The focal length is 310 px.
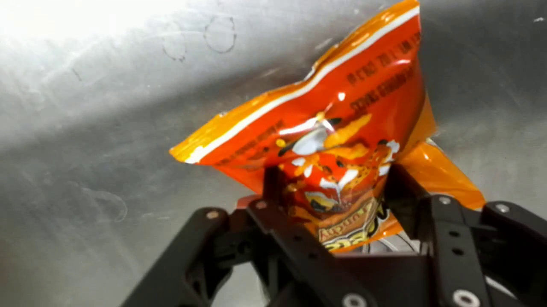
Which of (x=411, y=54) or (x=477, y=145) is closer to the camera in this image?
(x=411, y=54)

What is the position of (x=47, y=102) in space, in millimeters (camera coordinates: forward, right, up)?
(166, -122, 26)

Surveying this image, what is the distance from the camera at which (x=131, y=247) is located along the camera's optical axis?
8.29 inches

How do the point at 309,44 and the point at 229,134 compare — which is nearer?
the point at 229,134

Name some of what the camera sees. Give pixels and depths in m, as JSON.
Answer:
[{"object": "snack packet", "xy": [342, 141], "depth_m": 0.127}]

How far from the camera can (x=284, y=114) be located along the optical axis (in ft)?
0.41

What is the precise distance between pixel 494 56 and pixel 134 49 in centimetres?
17.8

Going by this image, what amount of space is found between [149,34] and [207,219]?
0.318 feet

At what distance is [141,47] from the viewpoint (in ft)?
0.51

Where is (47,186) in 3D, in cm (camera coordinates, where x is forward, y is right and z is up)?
(18.8, -13.8, -2.2)

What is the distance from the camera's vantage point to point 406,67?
11.4cm

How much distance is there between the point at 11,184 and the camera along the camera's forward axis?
18.5cm

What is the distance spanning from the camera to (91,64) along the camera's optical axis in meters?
0.16

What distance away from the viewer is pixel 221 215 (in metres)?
0.12

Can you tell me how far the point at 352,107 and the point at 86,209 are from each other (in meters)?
0.18

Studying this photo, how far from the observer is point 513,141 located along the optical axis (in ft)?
0.57

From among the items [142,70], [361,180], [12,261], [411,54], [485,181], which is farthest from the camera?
[12,261]

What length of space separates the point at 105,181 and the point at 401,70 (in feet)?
0.57
